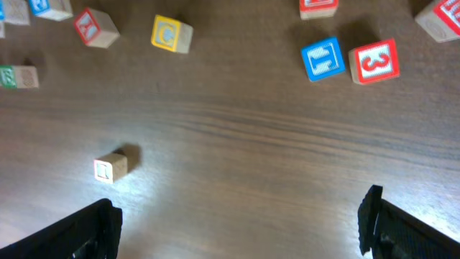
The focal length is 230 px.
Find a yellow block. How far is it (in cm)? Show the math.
Location: (167, 26)
Edge pixels: (162, 48), (169, 18)
Size in pixels = sqrt((169 - 162)^2 + (48 - 18)^2) = 31 px
Real size ≈ 3.1 cm
Distance from the camera = focal length * real size / size in pixels = 230 * 3.1 / 31 = 23.0 cm
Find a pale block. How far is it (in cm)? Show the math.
Location: (111, 165)
Edge pixels: (111, 153), (111, 183)
Size in pixels = 183 - 153 = 30 px
Real size ≈ 4.3 cm
Distance from the camera = focal length * real size / size in pixels = 230 * 4.3 / 30 = 33.0 cm
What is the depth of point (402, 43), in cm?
20.8
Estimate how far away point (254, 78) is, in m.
0.256
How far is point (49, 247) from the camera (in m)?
0.062
